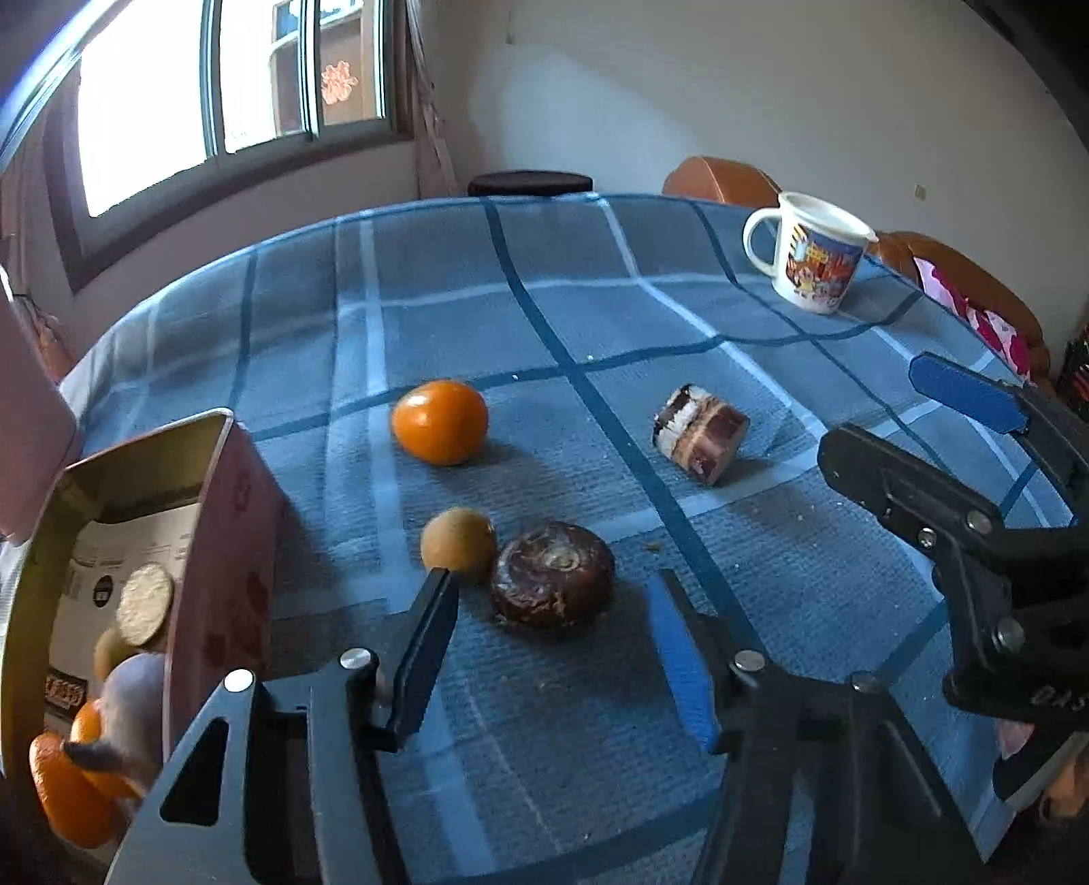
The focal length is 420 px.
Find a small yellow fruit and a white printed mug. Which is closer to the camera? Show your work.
Small yellow fruit: at (459, 539), depth ≈ 12.5 cm
White printed mug: at (822, 241), depth ≈ 25.8 cm
Compare the depths: 12.5 < 25.8
Closer: small yellow fruit
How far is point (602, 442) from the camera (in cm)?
18.5
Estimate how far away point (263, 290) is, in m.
0.24
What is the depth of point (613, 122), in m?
1.68
